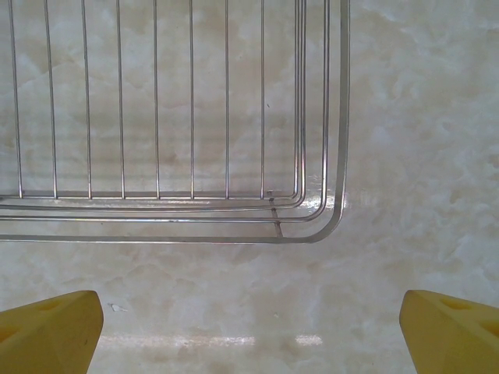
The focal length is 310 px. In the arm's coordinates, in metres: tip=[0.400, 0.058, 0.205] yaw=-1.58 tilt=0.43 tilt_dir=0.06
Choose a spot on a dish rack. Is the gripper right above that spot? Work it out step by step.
Dish rack: at (172, 126)
Going straight down, the gripper lands at: (256, 223)
Offset right in the picture ≈ -0.077 m
Offset up in the picture ≈ 0.090 m
Picture right, in the arm's axes = (cos(yaw), sin(yaw)) = (cos(-1.58), sin(-1.58)) = (-0.009, -1.000)
Picture up, in the arm's axes = (-sin(yaw), cos(yaw)) = (1.000, -0.009)
Move = offset right × picture right + offset up × picture up = -0.077 × (-0.009, -1.000) + 0.090 × (1.000, -0.009) = (0.091, 0.076) m
New position = tip + move = (0.400, 0.058) + (0.091, 0.076) = (0.491, 0.134) m
Distance to move = √(0.091² + 0.076²) = 0.119 m
Lined up (within 0.02 m)? 0.119 ≥ 0.02, so no
